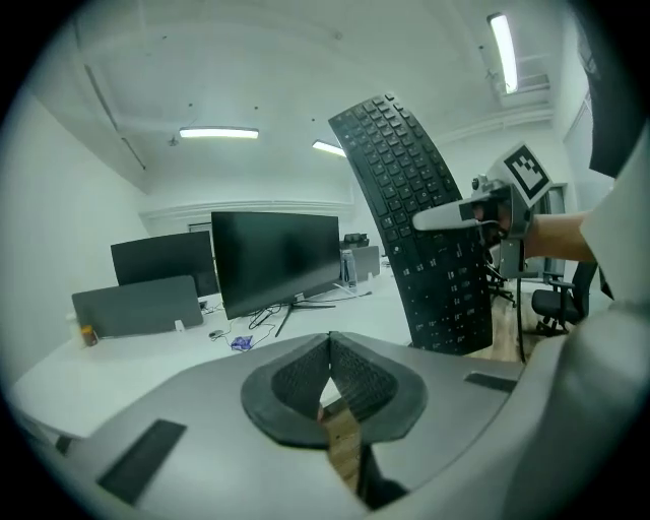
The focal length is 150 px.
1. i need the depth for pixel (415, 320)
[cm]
That's 19.1 centimetres.
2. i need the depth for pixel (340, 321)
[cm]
That's 60.5 centimetres.
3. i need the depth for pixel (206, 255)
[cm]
That's 77.1 centimetres.
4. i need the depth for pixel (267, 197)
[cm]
That's 329.5 centimetres.
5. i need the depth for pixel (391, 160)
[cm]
That's 18.4 centimetres.
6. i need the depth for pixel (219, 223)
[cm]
That's 43.0 centimetres.
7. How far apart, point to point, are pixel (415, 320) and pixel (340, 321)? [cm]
I'd say 45.4 centimetres.
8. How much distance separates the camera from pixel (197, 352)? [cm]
Estimated at 40.0 centimetres.
